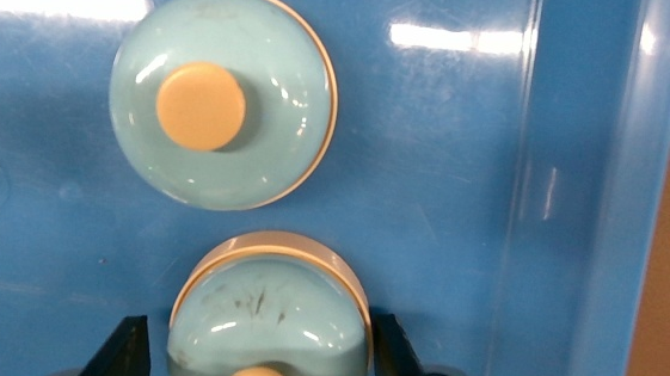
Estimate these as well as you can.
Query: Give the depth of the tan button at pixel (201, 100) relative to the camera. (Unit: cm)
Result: I'd estimate 10 centimeters.
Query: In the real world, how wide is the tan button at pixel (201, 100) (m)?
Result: Something like 0.02 meters.
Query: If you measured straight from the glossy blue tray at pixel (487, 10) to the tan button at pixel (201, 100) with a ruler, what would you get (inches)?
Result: I get 4 inches.
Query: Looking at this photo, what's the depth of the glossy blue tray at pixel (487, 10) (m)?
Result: Roughly 0.14 meters.
